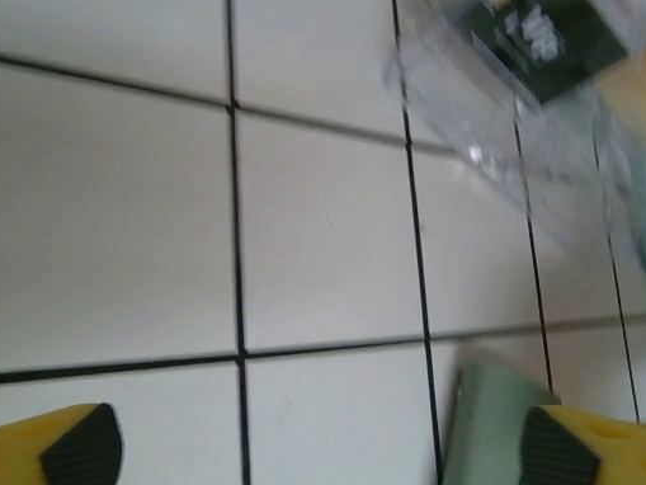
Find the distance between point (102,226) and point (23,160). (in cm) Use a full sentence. Between point (102,226) and point (23,160), the distance is 3.1 centimetres.
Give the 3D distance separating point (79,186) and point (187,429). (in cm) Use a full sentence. Measured point to point, point (79,186) and point (187,429) are 9.1 centimetres apart.
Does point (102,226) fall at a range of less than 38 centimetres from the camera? yes
